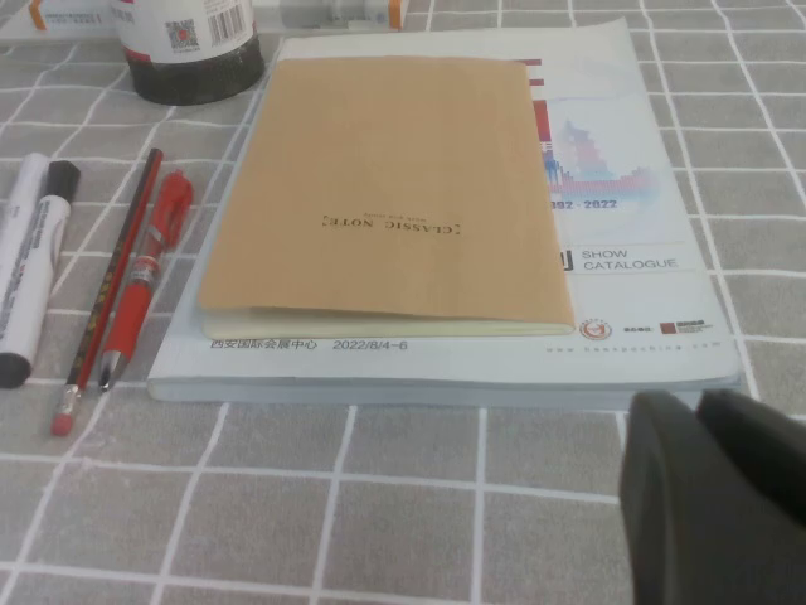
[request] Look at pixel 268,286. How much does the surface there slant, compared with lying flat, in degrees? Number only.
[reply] 4
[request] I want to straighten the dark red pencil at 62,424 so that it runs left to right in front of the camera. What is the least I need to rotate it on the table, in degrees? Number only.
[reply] 88
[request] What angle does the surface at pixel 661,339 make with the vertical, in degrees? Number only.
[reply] 90
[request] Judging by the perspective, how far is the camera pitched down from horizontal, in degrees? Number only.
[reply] 42
